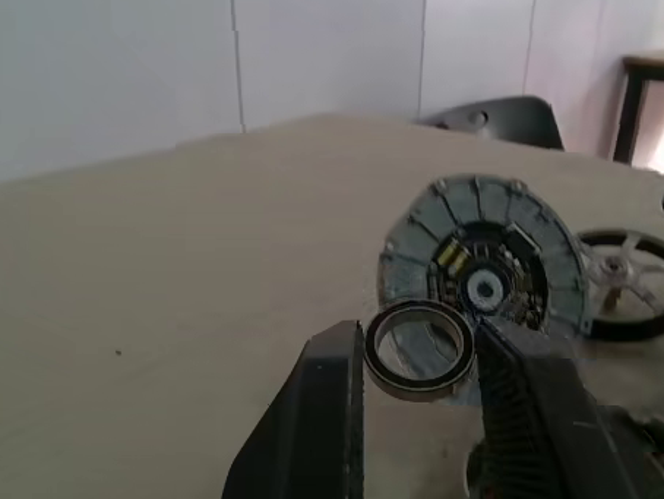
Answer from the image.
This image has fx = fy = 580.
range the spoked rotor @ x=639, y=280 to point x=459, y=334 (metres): 0.238
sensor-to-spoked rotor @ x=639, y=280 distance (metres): 0.302
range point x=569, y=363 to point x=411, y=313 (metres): 0.044
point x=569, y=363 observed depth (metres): 0.075
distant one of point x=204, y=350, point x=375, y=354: point x=204, y=350
